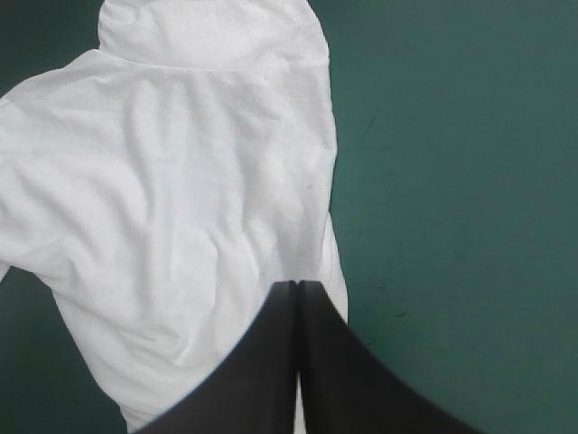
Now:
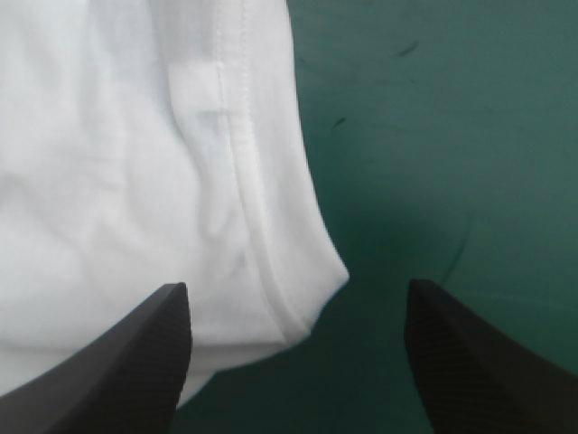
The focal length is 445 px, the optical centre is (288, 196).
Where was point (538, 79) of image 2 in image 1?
[462, 334]
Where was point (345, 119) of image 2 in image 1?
[369, 341]
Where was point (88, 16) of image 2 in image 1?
[261, 283]
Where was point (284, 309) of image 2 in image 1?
out of view
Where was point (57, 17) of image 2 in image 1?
[248, 282]
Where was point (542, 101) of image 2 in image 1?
[464, 346]
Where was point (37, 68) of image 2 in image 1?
[234, 302]
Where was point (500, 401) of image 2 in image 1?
on the gripper
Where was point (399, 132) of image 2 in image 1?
[395, 351]
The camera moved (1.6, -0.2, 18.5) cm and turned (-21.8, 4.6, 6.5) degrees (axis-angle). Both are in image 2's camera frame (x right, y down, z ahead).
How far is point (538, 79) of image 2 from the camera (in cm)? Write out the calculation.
In image 1: (462, 334)
Lens distortion: small
Corrected for the turn = (462, 334) rotated by (21.8, -4.6, -6.5) degrees = (421, 142)
Disparity in x = 421 - 538 = -117 px
Pixels from centre = 421 - 288 = 133 px
Depth = (focal length * move right - pixels from centre * move ahead) / disparity = (445 * 1.6 - 133 * 18.5) / (-117) = (712 - 2460.5) / (-117) = -1748.5 / (-117) = 14.9 cm
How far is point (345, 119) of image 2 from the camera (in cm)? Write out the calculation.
In image 1: (369, 341)
Lens distortion: small
Corrected for the turn = (369, 341) rotated by (21.8, -4.6, -6.5) degrees = (335, 159)
Disparity in y = 159 - 119 = 40 px
Pixels from centre = 159 - 196 = -37 px
Depth = (focal length * move down - pixels from centre * move ahead) / disparity = (445 * (-0.2) - (-37) * 18.5) / 40 = (-89 - (-684.5)) / 40 = 595.5 / 40 = 14.9 cm
